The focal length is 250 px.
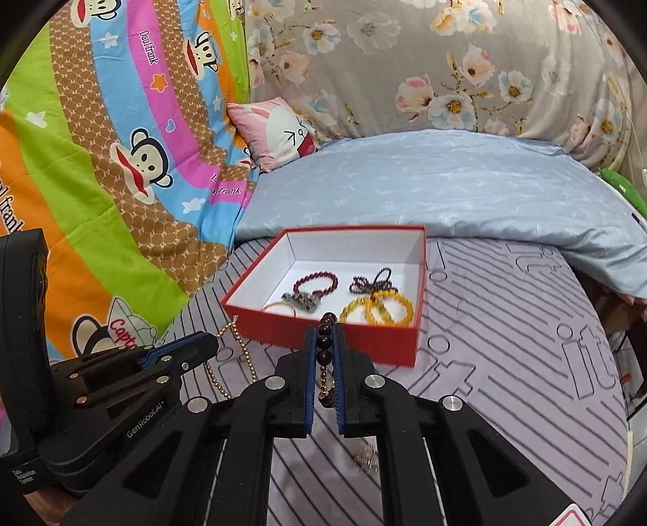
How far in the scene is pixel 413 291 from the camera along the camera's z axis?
323 millimetres

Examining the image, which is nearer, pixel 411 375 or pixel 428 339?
pixel 411 375

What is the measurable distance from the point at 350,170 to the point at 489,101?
75.4 cm

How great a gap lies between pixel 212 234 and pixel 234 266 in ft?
0.413

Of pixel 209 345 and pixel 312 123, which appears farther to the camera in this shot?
pixel 312 123

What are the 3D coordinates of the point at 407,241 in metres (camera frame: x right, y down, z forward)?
(0.119, -0.045, 0.348)

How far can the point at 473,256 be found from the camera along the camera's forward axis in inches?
13.60

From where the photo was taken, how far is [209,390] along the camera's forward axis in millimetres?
259

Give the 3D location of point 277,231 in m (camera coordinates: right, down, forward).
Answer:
(-0.098, -0.084, 0.510)

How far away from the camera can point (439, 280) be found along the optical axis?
326mm

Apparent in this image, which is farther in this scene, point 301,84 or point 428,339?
point 301,84

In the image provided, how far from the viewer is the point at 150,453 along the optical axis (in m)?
0.040

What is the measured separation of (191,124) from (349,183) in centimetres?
53.5

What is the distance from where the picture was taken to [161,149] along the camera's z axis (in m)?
0.501

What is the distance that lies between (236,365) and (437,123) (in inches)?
46.01

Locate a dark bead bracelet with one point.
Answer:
(326, 344)

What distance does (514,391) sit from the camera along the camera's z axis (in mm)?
174

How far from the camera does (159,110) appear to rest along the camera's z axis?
47.0 centimetres
